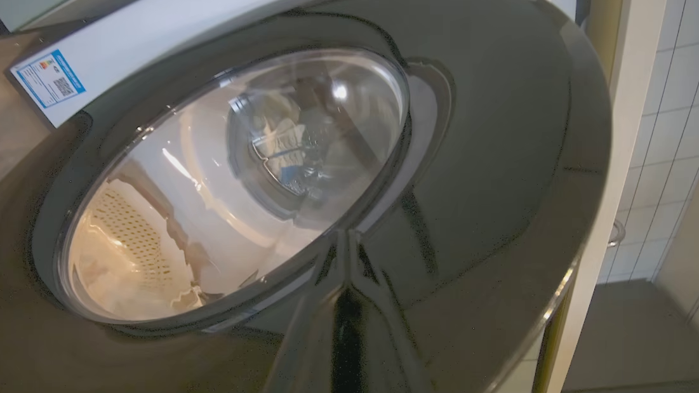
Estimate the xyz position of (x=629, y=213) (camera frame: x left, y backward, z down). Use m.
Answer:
(-1.146, -1.241, 0.070)

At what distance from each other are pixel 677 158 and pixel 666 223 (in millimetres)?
343

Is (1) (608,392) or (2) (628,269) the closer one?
(1) (608,392)

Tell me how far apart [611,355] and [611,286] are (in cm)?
38.3

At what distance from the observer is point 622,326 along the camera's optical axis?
1323 mm

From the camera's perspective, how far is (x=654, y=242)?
4.338 ft

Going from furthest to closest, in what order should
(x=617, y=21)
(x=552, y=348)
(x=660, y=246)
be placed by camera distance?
1. (x=660, y=246)
2. (x=552, y=348)
3. (x=617, y=21)

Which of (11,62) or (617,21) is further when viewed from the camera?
(11,62)

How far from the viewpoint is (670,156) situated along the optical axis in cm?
105.6

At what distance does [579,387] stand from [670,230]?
767 mm

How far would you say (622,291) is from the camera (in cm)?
145.3

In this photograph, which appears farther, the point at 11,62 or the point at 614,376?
the point at 614,376

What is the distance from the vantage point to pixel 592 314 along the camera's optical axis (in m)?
1.39

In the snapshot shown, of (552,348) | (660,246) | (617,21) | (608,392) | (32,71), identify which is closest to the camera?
(617,21)

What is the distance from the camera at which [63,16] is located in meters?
0.40

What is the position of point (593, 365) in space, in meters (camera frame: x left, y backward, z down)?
(-0.996, -1.231, 0.689)

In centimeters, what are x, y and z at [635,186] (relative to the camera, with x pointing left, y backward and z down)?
(-110.2, -116.4, -3.9)

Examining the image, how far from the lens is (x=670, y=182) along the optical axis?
1.14 metres

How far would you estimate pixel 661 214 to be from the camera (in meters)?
1.23

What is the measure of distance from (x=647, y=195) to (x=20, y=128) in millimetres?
1863

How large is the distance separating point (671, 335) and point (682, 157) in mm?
771

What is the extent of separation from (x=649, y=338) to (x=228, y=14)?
1.86 m

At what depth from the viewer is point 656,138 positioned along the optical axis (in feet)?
3.32
